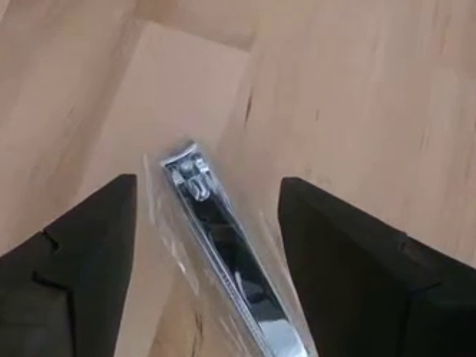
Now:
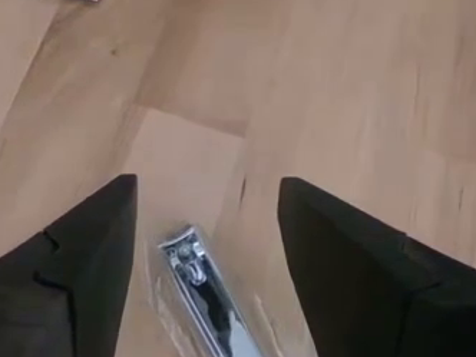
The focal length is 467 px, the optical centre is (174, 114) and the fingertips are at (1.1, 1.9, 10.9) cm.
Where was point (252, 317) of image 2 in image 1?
[255, 231]
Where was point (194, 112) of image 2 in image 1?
[196, 25]
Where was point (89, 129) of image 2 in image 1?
[85, 44]
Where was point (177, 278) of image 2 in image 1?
[179, 195]
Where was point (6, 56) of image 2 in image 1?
out of view
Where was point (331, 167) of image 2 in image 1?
[341, 85]
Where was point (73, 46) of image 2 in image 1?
out of view
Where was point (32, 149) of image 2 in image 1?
[25, 65]
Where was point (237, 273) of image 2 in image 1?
[241, 189]
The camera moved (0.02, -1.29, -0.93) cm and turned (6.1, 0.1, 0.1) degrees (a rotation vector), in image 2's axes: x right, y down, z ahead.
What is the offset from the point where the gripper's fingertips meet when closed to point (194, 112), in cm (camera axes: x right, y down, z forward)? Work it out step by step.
Same point in image 1: (196, 25)
Lens distortion: small
With the camera's turn undone = (196, 25) rotated by (-6.1, -0.1, -0.1) degrees = (195, 76)
Disparity in y = 76 - 112 = -36 px
Pixels from centre = 76 - 114 = -38 px
Depth = (focal length × move down - pixels from centre × move ahead) / disparity = (467 × (-1.29) - (-38) × (-0.93)) / (-36) = (-602.43 - 35.34) / (-36) = -637.77 / (-36) = 17.7 cm
Right of the camera = (x - centre x) × depth / focal length = (194 - 174) × 17.7 / 467 = 0.8 cm
Down from the camera = (y - centre y) × depth / focal length = (112 - 114) × 17.7 / 467 = -0.1 cm
From the fingertips = (right, down, depth) - fingertips = (0.8, -0.1, 17.7) - (1.1, 1.9, 10.9) = (-0.3, -2.0, 6.8) cm
Would closing now pinch that exact spot? no
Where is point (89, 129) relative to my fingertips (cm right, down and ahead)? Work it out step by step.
Same point in image 1: (85, 44)
Lens distortion: small
With the camera's turn undone = (85, 44) rotated by (-6.1, -0.1, -0.1) degrees = (85, 94)
Disparity in y = 94 - 129 = -35 px
Pixels from centre = 94 - 114 = -20 px
Depth = (focal length × move down - pixels from centre × move ahead) / disparity = (467 × (-1.29) - (-20) × (-0.93)) / (-35) = (-602.43 - 18.6) / (-35) = -621.03 / (-35) = 17.7 cm
Right of the camera = (x - centre x) × depth / focal length = (89 - 174) × 17.7 / 467 = -3.2 cm
Down from the camera = (y - centre y) × depth / focal length = (129 - 114) × 17.7 / 467 = 0.6 cm
From the fingertips = (right, down, depth) - fingertips = (-3.2, 0.6, 17.7) - (1.1, 1.9, 10.9) = (-4.3, -1.3, 6.8) cm
Would closing now pinch that exact spot? no
